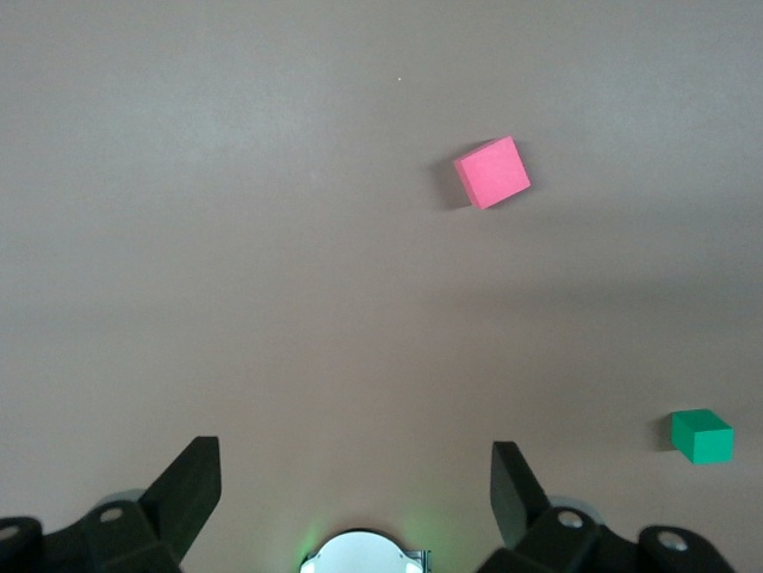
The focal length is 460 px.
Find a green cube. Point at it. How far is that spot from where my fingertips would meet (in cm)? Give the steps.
Where the fingertips would meet: at (356, 466), depth ≈ 16.4 cm
Green cube: at (703, 436), depth ≈ 59.4 cm
Ahead = object depth − fingertip depth = 59.4 − 16.4 = 43.0 cm
Right of the fingertips ≈ 42.4 cm
Down from the fingertips ≈ 12.5 cm
Straight-line distance = √(ahead² + right² + down²) = √(43.0² + 42.4² + 12.5²) = 61.7 cm
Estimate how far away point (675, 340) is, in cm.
61.0
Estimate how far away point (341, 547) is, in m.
0.686
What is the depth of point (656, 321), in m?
0.603
